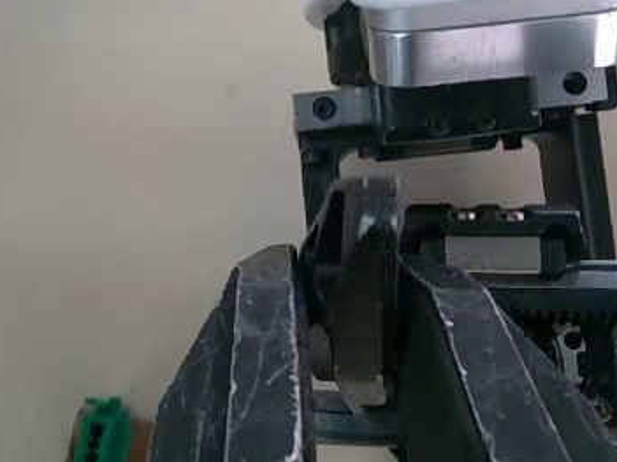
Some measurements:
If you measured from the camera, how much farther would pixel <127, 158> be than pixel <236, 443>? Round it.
about 6 in
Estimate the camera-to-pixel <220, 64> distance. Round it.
about 9 in
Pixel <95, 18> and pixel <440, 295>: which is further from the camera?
pixel <95, 18>
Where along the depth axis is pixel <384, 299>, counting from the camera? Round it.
about 3 in
